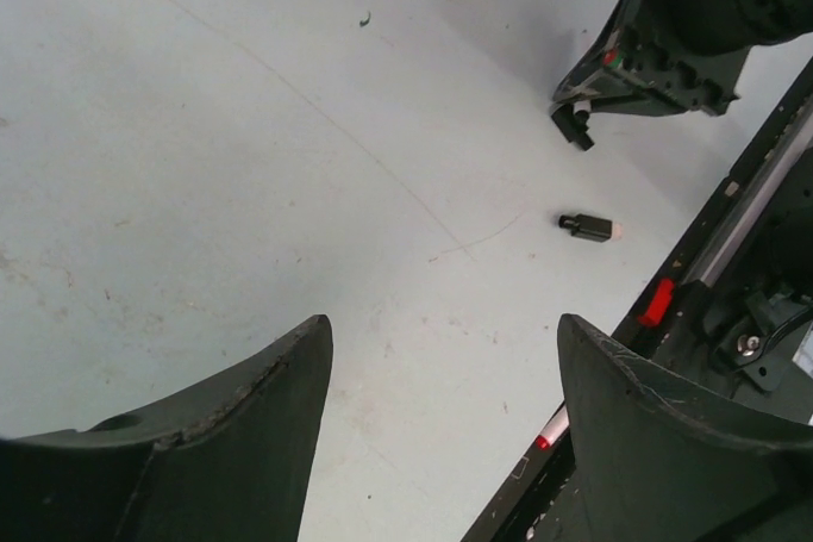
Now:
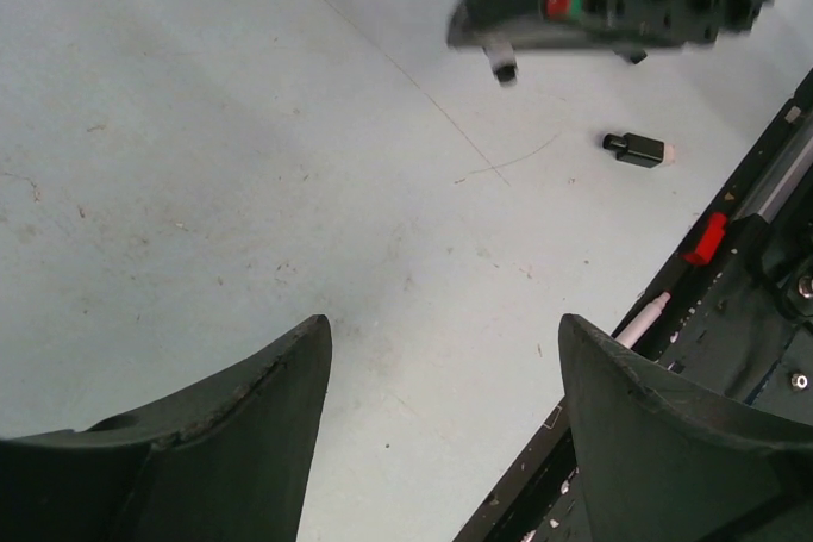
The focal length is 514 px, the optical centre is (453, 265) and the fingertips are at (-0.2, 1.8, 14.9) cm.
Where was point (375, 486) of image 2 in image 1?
[358, 534]
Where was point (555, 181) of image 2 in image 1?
[517, 257]
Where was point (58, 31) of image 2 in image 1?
[94, 144]
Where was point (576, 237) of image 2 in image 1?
[537, 306]
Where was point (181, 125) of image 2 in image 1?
[194, 218]
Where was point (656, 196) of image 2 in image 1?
[606, 267]
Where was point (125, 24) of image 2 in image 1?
[149, 135]
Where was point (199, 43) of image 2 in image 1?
[211, 149]
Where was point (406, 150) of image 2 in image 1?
[386, 234]
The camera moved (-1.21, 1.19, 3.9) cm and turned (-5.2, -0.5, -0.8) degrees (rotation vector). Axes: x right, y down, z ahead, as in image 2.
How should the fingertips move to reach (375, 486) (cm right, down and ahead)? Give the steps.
In image 1: (358, 534)
Lens distortion: small
Without the rotation = (358, 534) rotated by (5.2, 0.5, 0.8) degrees = (363, 476)
Disparity in x = 363 - 375 = -12 px
Pixels from centre = 363 - 453 = -90 px
Depth = (focal length * move right - pixels from centre * move ahead) / disparity = (514 * (-1.21) - (-90) * 3.9) / (-12) = (-621.94 - (-351)) / (-12) = -270.94 / (-12) = 22.6 cm
Right of the camera = (x - centre x) * depth / focal length = (375 - 453) * 22.6 / 514 = -3.4 cm
Down from the camera = (y - centre y) * depth / focal length = (486 - 265) * 22.6 / 514 = 9.7 cm
From the fingertips = (right, down, depth) - fingertips = (-3.4, 9.7, 22.6) - (-0.2, 1.8, 14.9) = (-3.2, 7.9, 7.7) cm
If I closed now, would that point be between the fingertips? no
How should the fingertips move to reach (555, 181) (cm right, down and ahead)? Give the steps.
In image 1: (517, 257)
Lens distortion: small
Without the rotation = (517, 257) rotated by (5.2, 0.5, 0.8) degrees = (522, 211)
Disparity in x = 522 - 555 = -33 px
Pixels from centre = 522 - 453 = 69 px
Depth = (focal length * move right - pixels from centre * move ahead) / disparity = (514 * (-1.21) - 69 * 3.9) / (-33) = (-621.94 - 269.1) / (-33) = -891.04 / (-33) = 27.0 cm
Right of the camera = (x - centre x) * depth / focal length = (555 - 453) * 27.0 / 514 = 5.4 cm
Down from the camera = (y - centre y) * depth / focal length = (181 - 265) * 27.0 / 514 = -4.4 cm
From the fingertips = (right, down, depth) - fingertips = (5.4, -4.4, 27.0) - (-0.2, 1.8, 14.9) = (5.6, -6.2, 12.1) cm
If I closed now, would that point be between the fingertips? no
